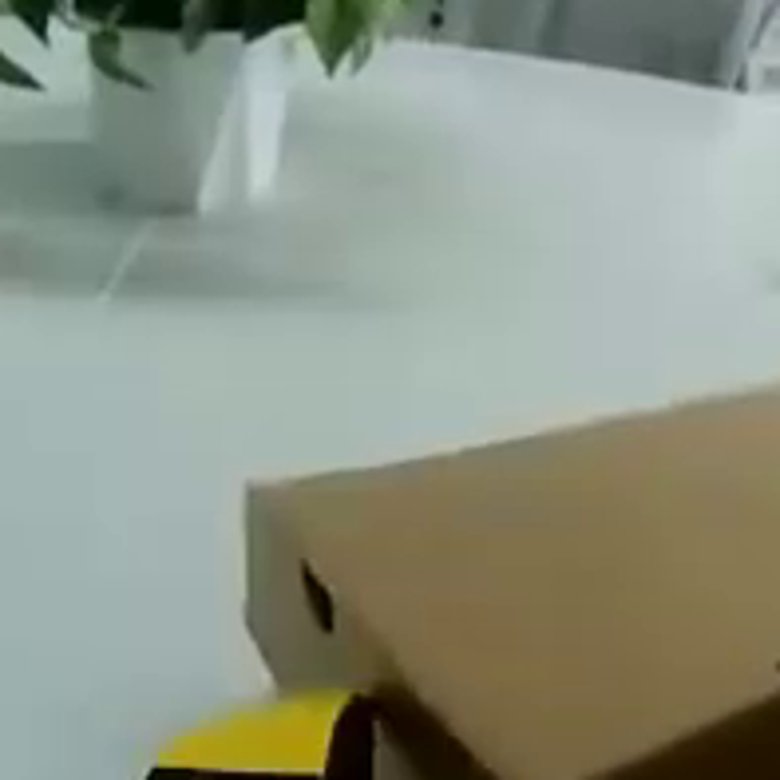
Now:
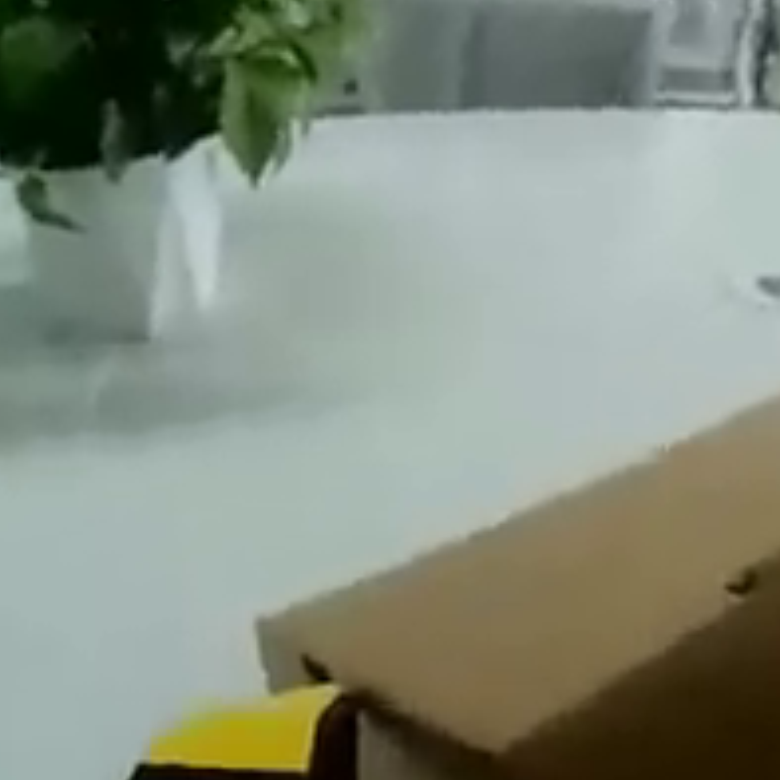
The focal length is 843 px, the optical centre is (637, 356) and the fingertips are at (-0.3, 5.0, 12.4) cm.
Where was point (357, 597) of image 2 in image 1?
[362, 499]
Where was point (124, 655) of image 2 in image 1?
[118, 514]
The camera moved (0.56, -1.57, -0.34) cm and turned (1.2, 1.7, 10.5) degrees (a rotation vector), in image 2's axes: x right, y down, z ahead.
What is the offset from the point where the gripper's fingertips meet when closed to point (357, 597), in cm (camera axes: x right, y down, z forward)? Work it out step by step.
Same point in image 1: (362, 499)
Lens distortion: too large to triangulate
Estimated depth ~ 15.7 cm
Right of the camera ~ -5.6 cm
Down from the camera ~ 4.8 cm
Offset = (right, down, depth) - fingertips = (-5.6, 4.8, 15.7) - (-0.3, 5.0, 12.4) = (-5.3, -0.2, 3.3) cm
If I closed now, would that point be between the fingertips? no
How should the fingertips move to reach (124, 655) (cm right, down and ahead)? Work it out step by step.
Same point in image 1: (118, 514)
Lens distortion: too large to triangulate
Estimated depth ~ 28.0 cm
Right of the camera ~ -20.9 cm
Down from the camera ~ 12.2 cm
Offset = (right, down, depth) - fingertips = (-20.9, 12.2, 28.0) - (-0.3, 5.0, 12.4) = (-20.6, 7.2, 15.6) cm
If I closed now, would that point be between the fingertips? no
